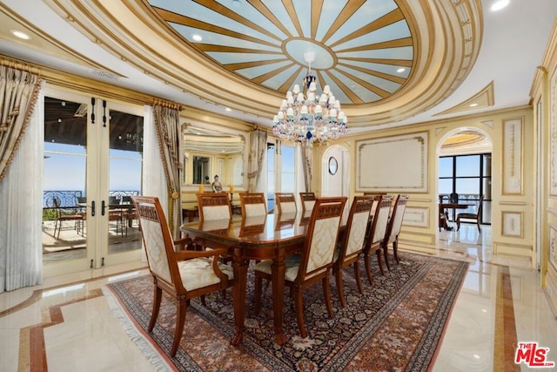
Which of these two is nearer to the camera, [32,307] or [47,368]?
[47,368]

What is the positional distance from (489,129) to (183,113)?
18.7 feet

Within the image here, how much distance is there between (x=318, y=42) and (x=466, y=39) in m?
1.44

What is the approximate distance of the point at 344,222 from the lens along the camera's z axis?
2.77 meters

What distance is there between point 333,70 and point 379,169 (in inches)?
131

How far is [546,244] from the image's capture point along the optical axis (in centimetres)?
279

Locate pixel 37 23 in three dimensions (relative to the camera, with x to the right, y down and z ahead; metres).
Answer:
(-2.14, -1.45, 2.16)

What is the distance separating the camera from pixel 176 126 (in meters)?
4.05

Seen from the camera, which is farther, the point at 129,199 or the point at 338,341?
the point at 129,199

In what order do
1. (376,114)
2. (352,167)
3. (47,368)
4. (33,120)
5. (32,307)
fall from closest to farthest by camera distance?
(47,368)
(32,307)
(33,120)
(376,114)
(352,167)

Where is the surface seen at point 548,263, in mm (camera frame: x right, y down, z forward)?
(2958, 848, 2662)

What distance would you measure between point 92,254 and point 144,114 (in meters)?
2.18

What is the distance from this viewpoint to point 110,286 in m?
2.83

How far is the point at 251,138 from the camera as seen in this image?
5414mm

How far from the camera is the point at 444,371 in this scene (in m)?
1.53

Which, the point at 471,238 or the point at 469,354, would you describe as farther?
the point at 471,238

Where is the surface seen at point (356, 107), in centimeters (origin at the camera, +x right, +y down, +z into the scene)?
(165, -166, 514)

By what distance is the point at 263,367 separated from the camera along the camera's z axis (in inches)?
60.7

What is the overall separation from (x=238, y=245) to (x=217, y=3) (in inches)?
84.4

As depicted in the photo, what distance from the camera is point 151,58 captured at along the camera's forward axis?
9.61ft

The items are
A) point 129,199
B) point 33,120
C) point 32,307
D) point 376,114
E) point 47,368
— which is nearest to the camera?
point 47,368

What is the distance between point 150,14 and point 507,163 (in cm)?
584

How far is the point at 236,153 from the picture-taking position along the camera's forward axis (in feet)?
17.3
